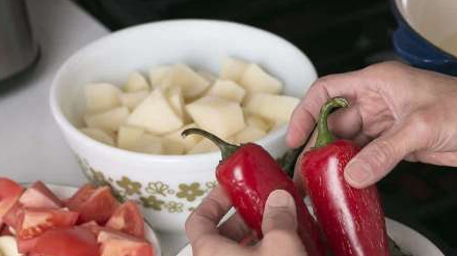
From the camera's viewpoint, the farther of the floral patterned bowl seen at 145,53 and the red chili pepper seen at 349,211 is the floral patterned bowl.
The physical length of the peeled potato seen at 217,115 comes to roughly 1.7in.
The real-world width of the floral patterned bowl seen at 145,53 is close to 7.1in.
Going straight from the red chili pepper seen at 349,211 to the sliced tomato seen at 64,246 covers 8.1in.
